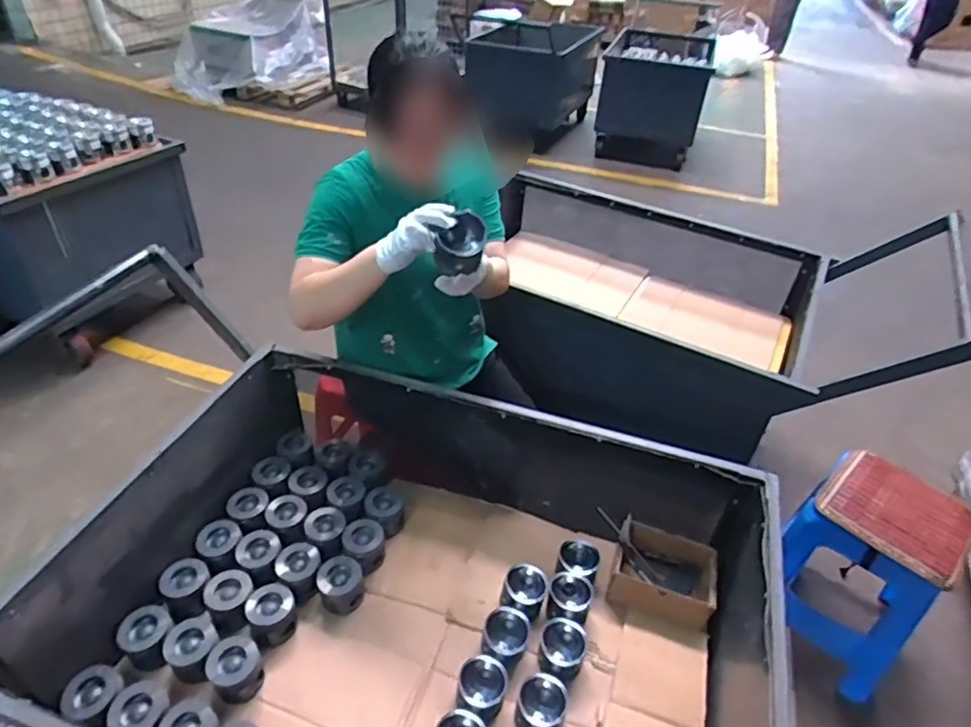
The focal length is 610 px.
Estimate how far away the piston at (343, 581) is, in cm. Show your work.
Opposite edges: (340, 555), (340, 615)
Real span: about 12.5 cm
Span in pixels = 615 - 555 = 60 px
Depth = focal length * real span / span in pixels = 610 * 12.5 / 60 = 127.1 cm
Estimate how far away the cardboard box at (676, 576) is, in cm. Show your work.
Opposite edges: (613, 559), (717, 593)
Real span: about 23.1 cm
Span in pixels = sqrt((717 - 613)^2 + (593 - 559)^2) = 109 px
Depth = focal length * real span / span in pixels = 610 * 23.1 / 109 = 129.3 cm
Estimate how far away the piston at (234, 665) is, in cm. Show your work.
Opposite edges: (234, 635), (234, 703)
Real span: about 12.3 cm
Span in pixels = 703 - 635 = 68 px
Depth = focal length * real span / span in pixels = 610 * 12.3 / 68 = 110.3 cm
